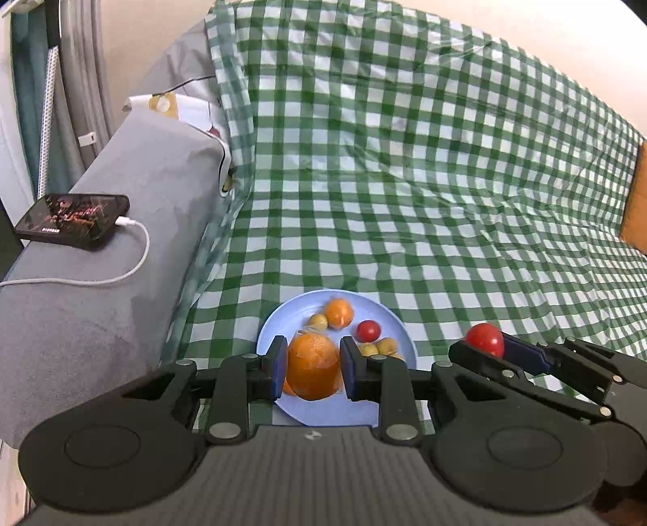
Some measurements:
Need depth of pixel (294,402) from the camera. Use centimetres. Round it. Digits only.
31
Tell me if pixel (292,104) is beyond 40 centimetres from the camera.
Yes.
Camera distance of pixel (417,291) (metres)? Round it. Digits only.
0.46
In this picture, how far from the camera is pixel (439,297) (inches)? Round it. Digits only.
18
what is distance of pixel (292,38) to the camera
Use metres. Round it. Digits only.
0.48
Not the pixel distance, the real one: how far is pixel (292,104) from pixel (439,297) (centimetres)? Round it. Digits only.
47
